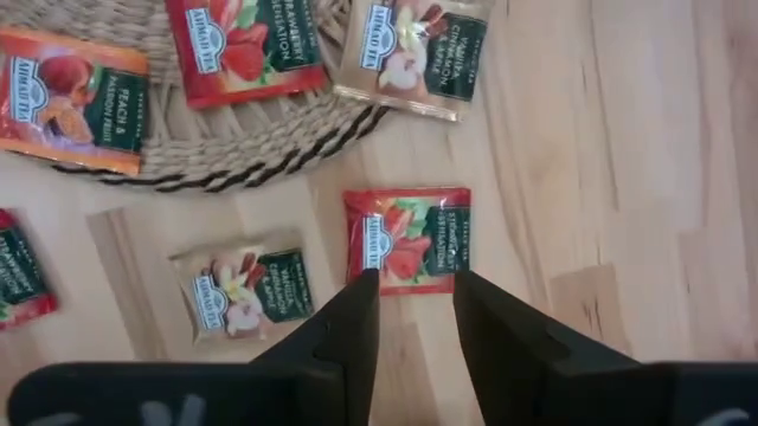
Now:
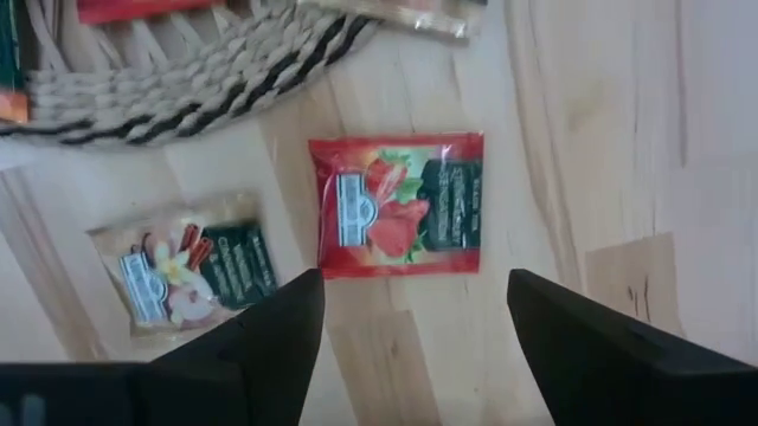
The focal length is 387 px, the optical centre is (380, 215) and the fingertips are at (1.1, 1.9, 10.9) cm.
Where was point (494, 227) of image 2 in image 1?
[479, 258]
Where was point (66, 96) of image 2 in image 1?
[167, 157]
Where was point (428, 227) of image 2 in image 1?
[430, 257]
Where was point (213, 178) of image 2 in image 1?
[269, 218]
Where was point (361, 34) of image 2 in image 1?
[384, 118]
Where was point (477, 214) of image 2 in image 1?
[467, 248]
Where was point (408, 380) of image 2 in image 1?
[413, 382]
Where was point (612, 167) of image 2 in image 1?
[566, 212]
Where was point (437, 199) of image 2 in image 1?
[437, 236]
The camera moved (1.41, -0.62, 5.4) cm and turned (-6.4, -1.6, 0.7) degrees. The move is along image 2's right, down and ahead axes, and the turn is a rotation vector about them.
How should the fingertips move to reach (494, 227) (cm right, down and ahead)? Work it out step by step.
In image 1: (479, 258)
Lens distortion: small
Without the rotation = (479, 258) rotated by (6.4, 1.6, -0.7) degrees = (490, 213)
Shift in y = 213 - 227 = -14 px
Pixels from centre = 213 - 215 = -2 px
Depth = (focal length × move down - pixels from centre × move ahead) / shift = (387 × (-0.62) - (-2) × 5.4) / (-14) = (-239.94 - (-10.8)) / (-14) = -229.14 / (-14) = 16.4 cm
Right of the camera = (x - centre x) × depth / focal length = (494 - 380) × 16.4 / 387 = 4.8 cm
Down from the camera = (y - centre y) × depth / focal length = (227 - 215) × 16.4 / 387 = 0.5 cm
From the fingertips = (right, down, depth) - fingertips = (4.8, 0.5, 16.4) - (1.1, 1.9, 10.9) = (3.7, -1.4, 5.5) cm
Between the fingers? no
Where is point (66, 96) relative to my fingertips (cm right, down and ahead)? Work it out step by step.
In image 1: (167, 157)
Lens distortion: small
Without the rotation = (167, 157) rotated by (6.4, 1.6, -0.7) degrees = (175, 116)
Shift in x = 175 - 66 = 109 px
Pixels from centre = 175 - 380 = -205 px
Depth = (focal length × move right - pixels from centre × move ahead) / shift = (387 × 1.41 - (-205) × 5.4) / 109 = (545.67 - (-1107)) / 109 = 1652.67 / 109 = 15.2 cm
Right of the camera ≈ -12.5 cm
Down from the camera ≈ -4.7 cm
From the fingertips = (right, down, depth) - fingertips = (-12.5, -4.7, 15.2) - (1.1, 1.9, 10.9) = (-13.6, -6.6, 4.3) cm
Between the fingers? no
